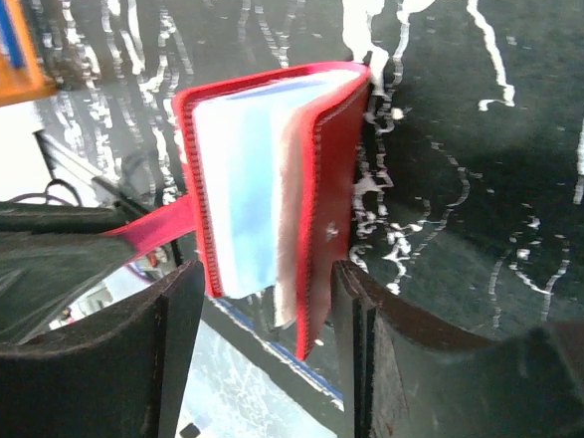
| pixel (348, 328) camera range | 5 in |
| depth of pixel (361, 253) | 8 in |
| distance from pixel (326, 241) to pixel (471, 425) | 4 in |
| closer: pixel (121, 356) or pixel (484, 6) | Pixel (121, 356) |
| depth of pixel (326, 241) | 6 in |
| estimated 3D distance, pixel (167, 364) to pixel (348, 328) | 2 in |
